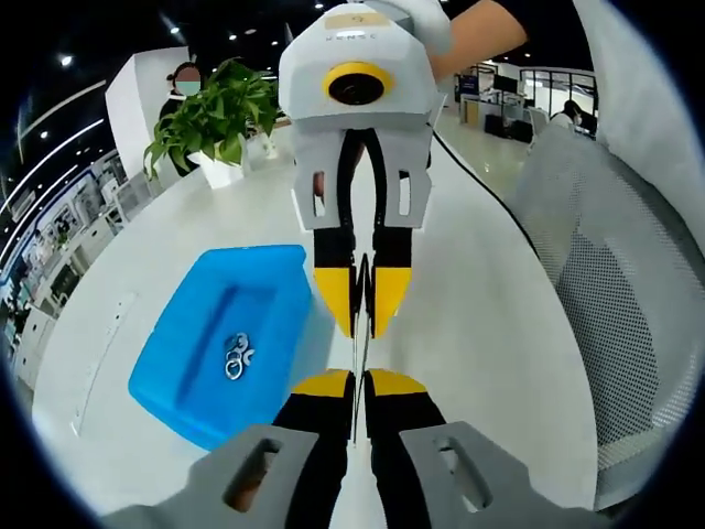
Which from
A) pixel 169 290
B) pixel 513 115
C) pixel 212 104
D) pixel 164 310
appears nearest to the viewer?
pixel 164 310

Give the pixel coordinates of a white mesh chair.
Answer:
(617,297)

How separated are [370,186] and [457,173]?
7.09 inches

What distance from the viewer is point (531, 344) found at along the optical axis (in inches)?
5.66

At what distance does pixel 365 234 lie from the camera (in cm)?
27.9

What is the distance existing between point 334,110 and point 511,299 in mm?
207

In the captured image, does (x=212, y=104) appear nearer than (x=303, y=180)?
No

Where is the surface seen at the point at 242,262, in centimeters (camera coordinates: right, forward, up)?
(-11.1, 20.7, 0.3)

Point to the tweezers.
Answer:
(358, 354)

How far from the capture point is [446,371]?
146mm

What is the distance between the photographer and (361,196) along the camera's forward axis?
14.04 inches

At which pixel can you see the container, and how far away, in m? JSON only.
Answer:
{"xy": [186, 363], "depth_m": 0.158}

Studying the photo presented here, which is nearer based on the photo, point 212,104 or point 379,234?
point 379,234

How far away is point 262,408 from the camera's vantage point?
4.43 inches

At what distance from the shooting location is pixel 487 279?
0.20 m

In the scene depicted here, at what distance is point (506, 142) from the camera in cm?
366.8

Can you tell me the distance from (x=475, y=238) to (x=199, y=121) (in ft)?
1.93

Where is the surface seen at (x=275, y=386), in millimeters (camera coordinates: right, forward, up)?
(-54, 134, -81)

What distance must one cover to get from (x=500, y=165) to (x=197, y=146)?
353.3 cm

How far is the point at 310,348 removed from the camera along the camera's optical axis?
0.17 metres
